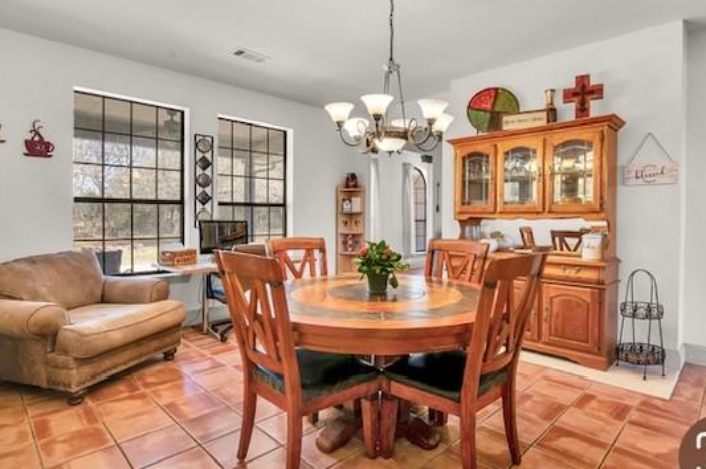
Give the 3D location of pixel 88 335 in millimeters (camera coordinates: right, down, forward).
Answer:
(-1604, 616, 2708)

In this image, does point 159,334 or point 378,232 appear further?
point 378,232

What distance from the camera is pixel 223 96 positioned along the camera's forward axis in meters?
4.79

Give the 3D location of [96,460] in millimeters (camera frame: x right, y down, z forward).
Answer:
(-1203, 1060, 2082)

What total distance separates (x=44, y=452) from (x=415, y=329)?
6.30 feet

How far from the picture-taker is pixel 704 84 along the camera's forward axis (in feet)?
10.8

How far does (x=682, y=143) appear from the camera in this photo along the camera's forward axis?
3.22m

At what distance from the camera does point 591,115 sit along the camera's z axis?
3.57 m

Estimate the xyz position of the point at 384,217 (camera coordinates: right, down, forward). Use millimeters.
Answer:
(557, -284, 7635)

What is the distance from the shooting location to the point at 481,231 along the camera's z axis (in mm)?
4310

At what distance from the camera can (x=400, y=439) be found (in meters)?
2.22

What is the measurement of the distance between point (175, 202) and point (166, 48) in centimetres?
147

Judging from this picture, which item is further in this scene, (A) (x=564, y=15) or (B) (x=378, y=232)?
(B) (x=378, y=232)

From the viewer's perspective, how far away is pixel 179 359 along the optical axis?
351 cm

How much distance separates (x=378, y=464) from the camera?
2012mm

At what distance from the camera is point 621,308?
3.28 metres

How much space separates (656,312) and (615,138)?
1.37m

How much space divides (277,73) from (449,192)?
210 centimetres

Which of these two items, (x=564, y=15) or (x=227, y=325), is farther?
(x=227, y=325)

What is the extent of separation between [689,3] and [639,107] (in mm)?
728

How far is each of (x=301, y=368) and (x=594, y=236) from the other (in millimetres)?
2546

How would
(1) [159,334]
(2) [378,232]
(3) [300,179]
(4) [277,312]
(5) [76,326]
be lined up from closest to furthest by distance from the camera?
(4) [277,312], (5) [76,326], (1) [159,334], (3) [300,179], (2) [378,232]

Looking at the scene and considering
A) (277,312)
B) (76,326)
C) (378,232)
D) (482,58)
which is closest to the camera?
(277,312)
